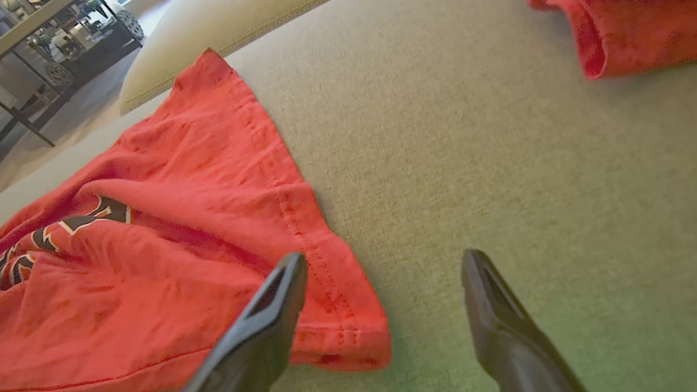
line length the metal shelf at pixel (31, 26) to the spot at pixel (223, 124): 80.2 inches
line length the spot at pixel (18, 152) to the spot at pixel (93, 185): 97.2 inches
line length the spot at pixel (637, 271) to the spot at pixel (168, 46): 28.9 inches
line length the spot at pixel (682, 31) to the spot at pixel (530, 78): 2.3 inches
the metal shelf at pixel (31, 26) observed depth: 66.6 inches
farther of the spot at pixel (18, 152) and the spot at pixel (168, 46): The spot at pixel (18, 152)
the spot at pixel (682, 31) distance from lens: 5.6 inches
